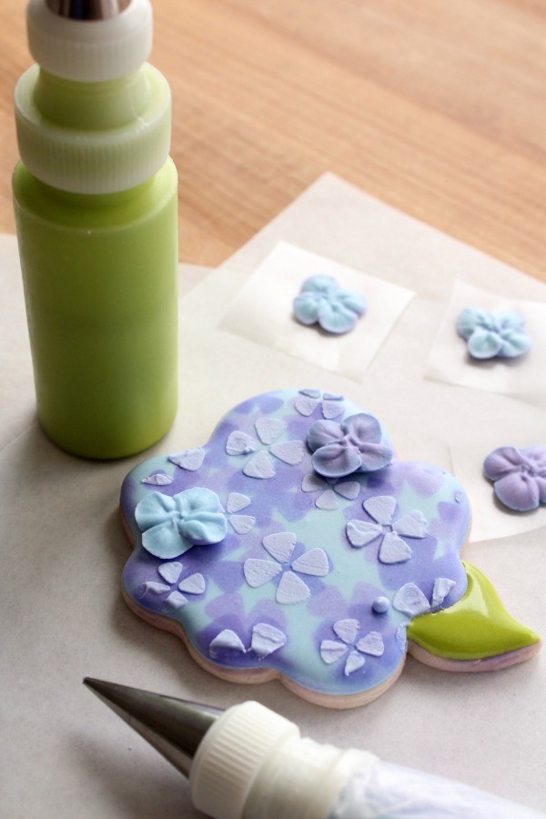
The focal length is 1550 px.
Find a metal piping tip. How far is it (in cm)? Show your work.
Location: (160, 719)
Endpoints: (84, 681), (200, 741)
Apparent span = √((200 - 84)² + (741 - 681)²) = 131 px
True span ≈ 2.6 cm
Distance from the camera = focal length × true span / apparent span = 1550 × 2.6 / 131 = 30.8 cm
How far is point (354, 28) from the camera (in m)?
0.486
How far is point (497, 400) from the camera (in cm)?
38.9
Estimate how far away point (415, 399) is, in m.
0.387
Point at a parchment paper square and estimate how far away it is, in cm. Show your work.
Location: (305, 340)
Endpoints: (237, 297), (392, 326)
Apparent span = √((392 - 237)² + (326 - 297)²) = 158 px
True span ≈ 4.1 cm
Distance from the camera = focal length × true span / apparent span = 1550 × 4.1 / 158 = 40.2 cm
